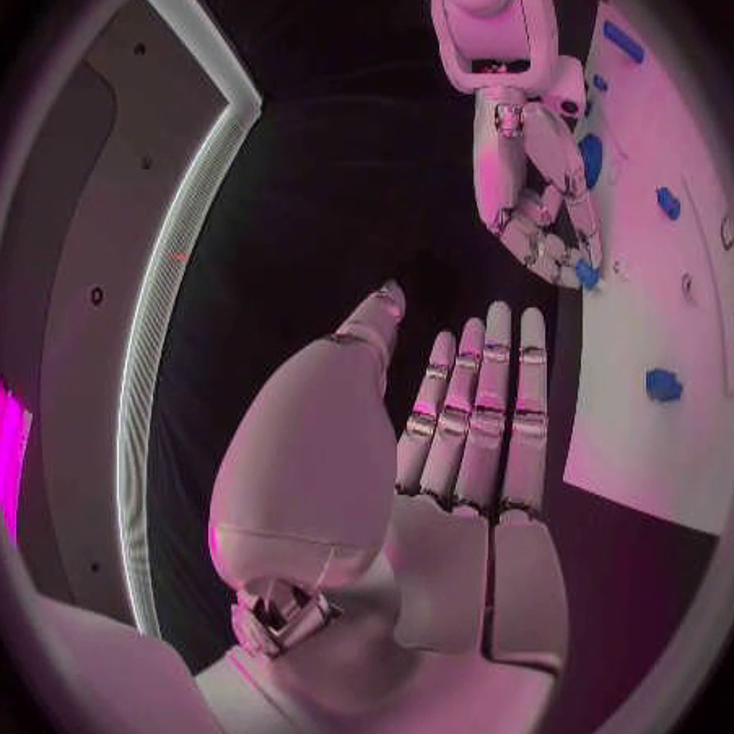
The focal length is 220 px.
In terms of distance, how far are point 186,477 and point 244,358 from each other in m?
0.340

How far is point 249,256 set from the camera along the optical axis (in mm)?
547

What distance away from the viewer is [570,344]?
0.217m

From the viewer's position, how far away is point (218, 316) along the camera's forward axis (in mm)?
537

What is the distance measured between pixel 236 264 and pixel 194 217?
472 mm

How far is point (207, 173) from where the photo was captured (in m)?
0.712

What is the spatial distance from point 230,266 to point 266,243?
13.8cm

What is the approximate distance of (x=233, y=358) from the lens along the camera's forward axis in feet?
1.621

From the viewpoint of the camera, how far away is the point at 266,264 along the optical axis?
522mm

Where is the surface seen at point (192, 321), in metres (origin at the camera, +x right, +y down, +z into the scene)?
(-0.553, -0.115, 0.573)

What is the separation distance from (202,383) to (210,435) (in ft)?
0.397

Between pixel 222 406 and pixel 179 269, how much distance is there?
58.5 cm

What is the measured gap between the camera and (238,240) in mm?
581

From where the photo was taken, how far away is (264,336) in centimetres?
47.9

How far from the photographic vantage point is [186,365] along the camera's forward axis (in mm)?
542

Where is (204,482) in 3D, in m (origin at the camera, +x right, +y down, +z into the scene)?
(-0.421, 0.239, 0.454)

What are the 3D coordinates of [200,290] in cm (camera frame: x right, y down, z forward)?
(-54.2, -19.9, 59.0)
